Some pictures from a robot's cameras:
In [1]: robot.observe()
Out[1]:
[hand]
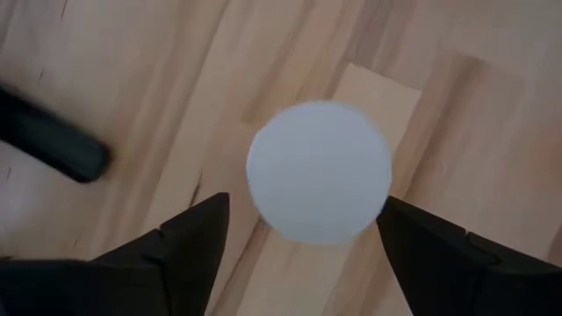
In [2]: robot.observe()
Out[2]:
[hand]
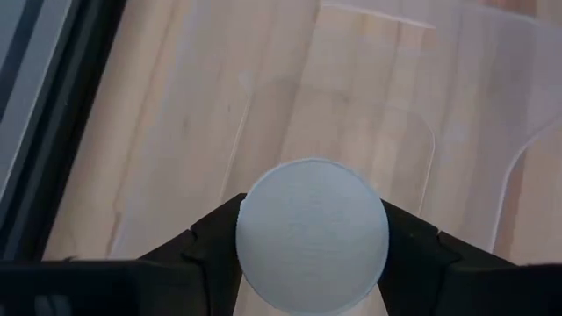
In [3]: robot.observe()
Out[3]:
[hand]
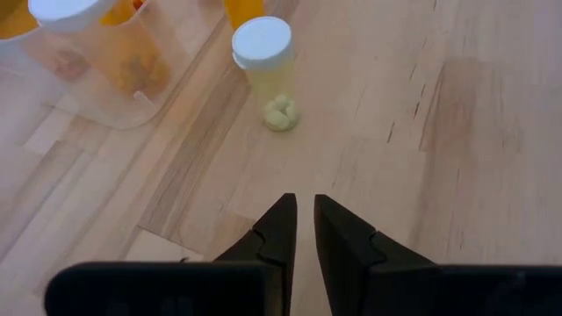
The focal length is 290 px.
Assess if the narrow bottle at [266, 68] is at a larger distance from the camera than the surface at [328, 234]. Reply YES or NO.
YES
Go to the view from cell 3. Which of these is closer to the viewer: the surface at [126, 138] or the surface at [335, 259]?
The surface at [335, 259]
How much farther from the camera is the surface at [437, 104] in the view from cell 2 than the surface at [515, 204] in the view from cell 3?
3.5 centimetres
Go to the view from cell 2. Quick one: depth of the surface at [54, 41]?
Roughly 17.4 centimetres
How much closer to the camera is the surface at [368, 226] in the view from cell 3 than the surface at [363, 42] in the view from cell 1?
6.9 centimetres
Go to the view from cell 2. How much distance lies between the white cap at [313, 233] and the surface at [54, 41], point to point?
Roughly 20.1 centimetres
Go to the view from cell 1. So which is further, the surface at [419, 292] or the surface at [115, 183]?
The surface at [115, 183]
